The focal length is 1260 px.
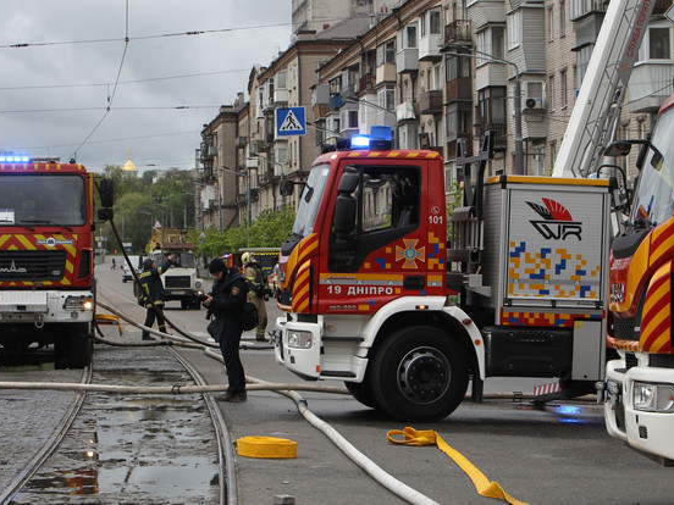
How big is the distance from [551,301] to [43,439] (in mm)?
5090

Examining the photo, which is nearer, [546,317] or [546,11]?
[546,317]

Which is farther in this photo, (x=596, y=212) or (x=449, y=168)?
(x=449, y=168)

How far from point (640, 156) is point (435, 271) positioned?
478 cm

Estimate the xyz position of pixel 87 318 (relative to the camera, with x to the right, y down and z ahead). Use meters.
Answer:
(-3.59, 0.96, 18.24)

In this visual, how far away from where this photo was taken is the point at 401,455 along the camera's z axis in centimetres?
1066

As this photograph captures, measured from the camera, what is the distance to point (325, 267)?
42.9 ft

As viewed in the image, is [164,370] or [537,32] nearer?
[164,370]

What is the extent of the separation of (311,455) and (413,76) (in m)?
56.1

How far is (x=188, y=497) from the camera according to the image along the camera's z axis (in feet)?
27.8

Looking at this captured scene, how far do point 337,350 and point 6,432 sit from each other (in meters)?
3.39

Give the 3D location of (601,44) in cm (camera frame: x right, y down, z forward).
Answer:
(337, -266, 1605)

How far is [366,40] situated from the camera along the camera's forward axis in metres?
75.8

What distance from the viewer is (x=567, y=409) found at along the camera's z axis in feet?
49.5

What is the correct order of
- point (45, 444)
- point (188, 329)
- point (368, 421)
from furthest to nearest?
point (188, 329)
point (368, 421)
point (45, 444)

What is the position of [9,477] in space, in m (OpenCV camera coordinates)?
(-2.38, 1.64, 9.21)

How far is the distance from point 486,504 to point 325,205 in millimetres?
5281

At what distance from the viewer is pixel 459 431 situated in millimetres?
12533

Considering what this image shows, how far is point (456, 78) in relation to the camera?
5641cm

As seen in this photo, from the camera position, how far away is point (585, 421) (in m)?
13.7

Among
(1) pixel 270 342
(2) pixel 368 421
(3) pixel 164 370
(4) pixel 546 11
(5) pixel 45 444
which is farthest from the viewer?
(4) pixel 546 11

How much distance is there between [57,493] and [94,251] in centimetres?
1067

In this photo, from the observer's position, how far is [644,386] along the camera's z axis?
7.49 meters
